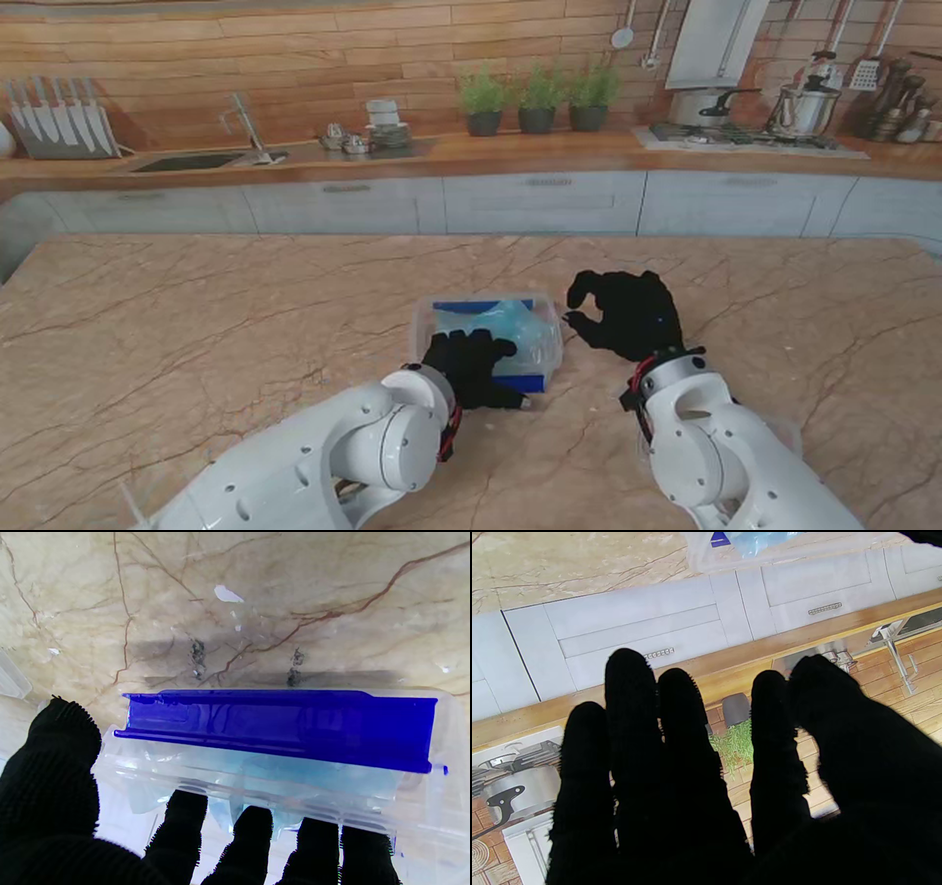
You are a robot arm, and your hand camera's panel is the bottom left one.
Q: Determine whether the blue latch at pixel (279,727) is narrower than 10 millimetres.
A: no
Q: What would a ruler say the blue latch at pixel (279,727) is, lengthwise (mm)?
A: about 141 millimetres
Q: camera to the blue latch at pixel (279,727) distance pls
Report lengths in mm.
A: about 122 millimetres
